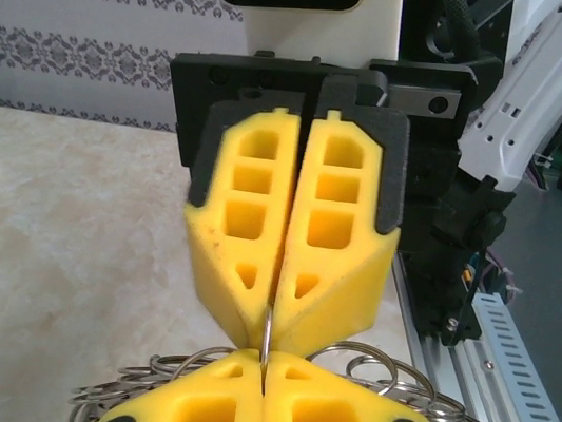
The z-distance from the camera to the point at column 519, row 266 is 56 centimetres.
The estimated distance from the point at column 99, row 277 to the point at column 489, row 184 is 41 centimetres.
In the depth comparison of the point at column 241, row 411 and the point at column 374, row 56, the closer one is the point at column 241, row 411.
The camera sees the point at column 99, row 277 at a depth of 43 centimetres.
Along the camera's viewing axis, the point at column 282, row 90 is 13 centimetres out.
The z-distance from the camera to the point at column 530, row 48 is 38 centimetres.
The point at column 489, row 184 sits 40 centimetres from the camera.
